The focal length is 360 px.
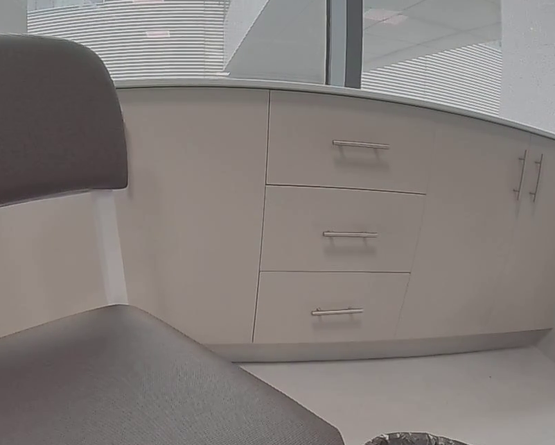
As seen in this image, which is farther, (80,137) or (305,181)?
(305,181)

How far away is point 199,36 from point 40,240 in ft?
3.108

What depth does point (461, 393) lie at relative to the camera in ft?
3.393

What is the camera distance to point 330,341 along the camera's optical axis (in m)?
1.048

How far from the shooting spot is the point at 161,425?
0.815ft

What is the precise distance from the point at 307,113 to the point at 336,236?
1.031ft

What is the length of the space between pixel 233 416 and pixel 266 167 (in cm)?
66.3

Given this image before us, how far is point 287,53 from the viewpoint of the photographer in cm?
133.4

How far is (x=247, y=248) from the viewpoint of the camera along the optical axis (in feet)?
2.985

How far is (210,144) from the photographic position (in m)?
0.824

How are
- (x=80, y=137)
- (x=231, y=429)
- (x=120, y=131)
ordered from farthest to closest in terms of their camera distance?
(x=120, y=131) > (x=80, y=137) > (x=231, y=429)

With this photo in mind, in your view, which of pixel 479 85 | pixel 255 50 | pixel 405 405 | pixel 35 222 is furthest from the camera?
pixel 479 85

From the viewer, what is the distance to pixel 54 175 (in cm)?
36.6

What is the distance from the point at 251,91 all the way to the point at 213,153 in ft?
0.540

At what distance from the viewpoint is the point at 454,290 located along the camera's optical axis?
1103mm

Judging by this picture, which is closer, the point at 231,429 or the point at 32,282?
the point at 231,429

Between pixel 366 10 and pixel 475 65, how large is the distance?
0.524 m

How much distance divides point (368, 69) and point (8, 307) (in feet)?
4.764

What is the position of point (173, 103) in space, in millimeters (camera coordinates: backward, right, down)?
(-783, -223, -274)

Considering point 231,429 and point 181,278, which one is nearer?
point 231,429

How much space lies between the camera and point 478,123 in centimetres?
97.4

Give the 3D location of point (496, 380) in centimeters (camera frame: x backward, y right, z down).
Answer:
(-111.9, 78.3, 49.6)

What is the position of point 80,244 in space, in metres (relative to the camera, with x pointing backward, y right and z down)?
(-0.796, -0.481, 0.043)
